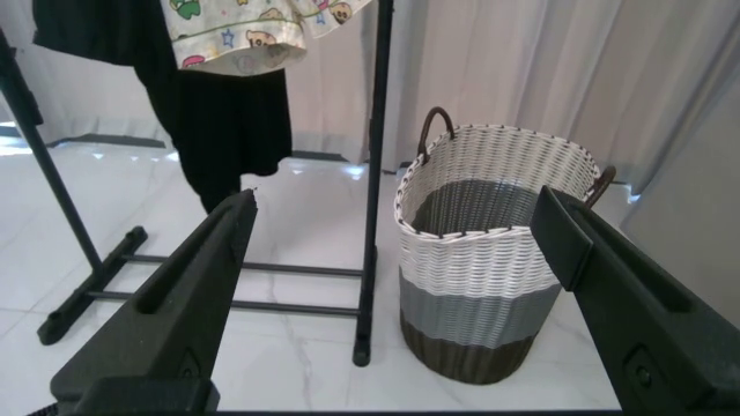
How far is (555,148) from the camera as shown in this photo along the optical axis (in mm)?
880

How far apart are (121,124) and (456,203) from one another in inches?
59.74

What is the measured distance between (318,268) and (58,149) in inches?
52.11

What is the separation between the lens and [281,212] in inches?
51.86

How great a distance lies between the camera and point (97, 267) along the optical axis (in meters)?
0.970

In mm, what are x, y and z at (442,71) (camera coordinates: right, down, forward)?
(286, -526, 1435)

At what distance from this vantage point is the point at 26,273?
0.995m

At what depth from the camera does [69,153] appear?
1.538 m

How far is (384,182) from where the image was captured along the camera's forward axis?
1542 mm

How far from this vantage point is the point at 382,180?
1.542 metres

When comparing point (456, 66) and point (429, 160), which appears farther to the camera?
point (456, 66)

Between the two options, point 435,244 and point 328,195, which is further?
point 328,195

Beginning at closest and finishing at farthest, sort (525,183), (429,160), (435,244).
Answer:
(435,244) → (429,160) → (525,183)

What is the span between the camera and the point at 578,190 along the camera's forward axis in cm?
80.6

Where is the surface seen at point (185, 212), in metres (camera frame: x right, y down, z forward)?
(-0.627, 0.015, 1.278)

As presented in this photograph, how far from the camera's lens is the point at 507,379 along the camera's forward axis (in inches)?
32.53

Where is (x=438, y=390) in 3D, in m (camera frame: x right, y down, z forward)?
(0.153, 0.395, 0.802)

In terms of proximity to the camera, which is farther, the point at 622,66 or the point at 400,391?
the point at 622,66

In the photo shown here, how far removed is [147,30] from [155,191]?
0.980 m

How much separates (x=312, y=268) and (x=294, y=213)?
30.4 cm

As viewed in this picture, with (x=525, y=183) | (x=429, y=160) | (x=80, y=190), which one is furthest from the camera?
(x=80, y=190)

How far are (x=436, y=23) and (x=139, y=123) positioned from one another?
1320 mm

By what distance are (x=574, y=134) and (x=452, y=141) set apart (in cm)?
100.6
